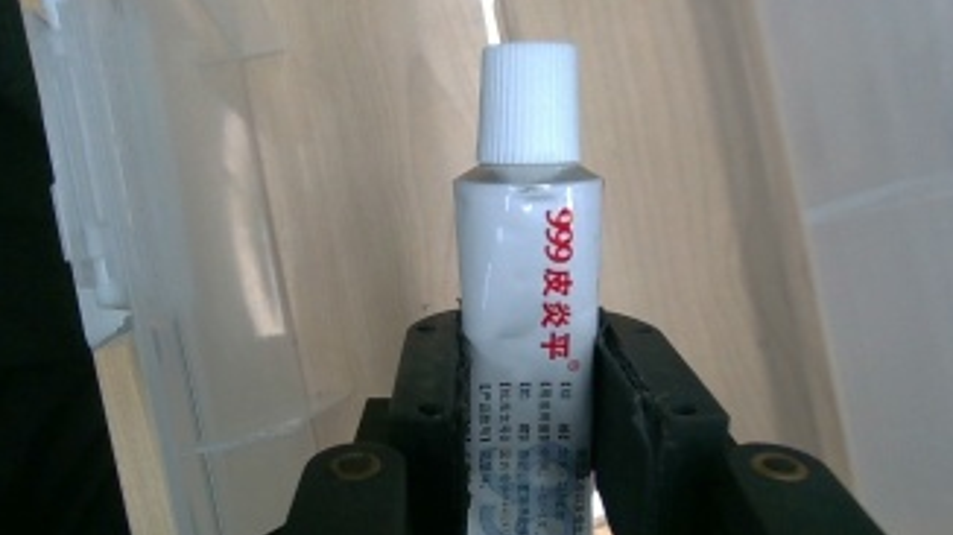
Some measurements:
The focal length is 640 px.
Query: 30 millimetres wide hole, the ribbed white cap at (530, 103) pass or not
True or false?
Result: true
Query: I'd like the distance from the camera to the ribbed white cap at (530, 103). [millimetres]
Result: 89 millimetres
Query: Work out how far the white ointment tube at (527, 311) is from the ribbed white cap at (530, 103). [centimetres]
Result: 2.9 centimetres
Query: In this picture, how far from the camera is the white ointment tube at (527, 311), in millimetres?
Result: 88 millimetres
